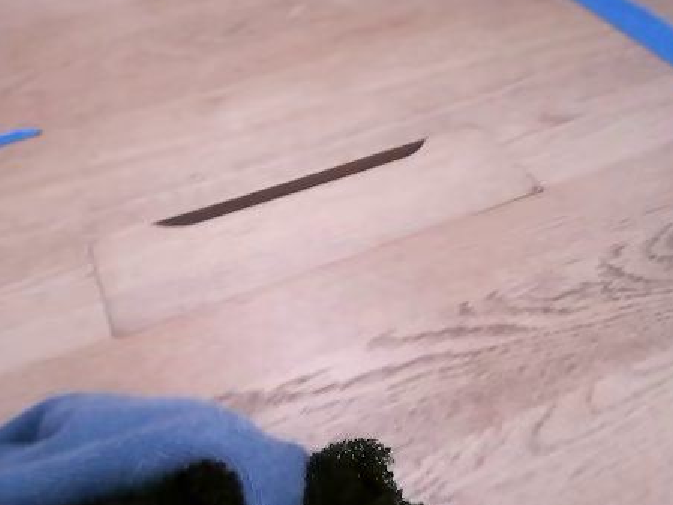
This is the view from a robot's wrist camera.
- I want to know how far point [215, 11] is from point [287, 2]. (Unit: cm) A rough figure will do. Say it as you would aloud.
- Eight centimetres
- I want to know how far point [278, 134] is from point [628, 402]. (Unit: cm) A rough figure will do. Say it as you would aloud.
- Thirty-one centimetres
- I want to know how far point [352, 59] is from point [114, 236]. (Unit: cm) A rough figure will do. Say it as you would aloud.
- Twenty-nine centimetres
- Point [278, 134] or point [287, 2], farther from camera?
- Point [287, 2]
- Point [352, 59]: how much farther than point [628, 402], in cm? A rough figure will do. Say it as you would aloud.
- Twenty-two centimetres
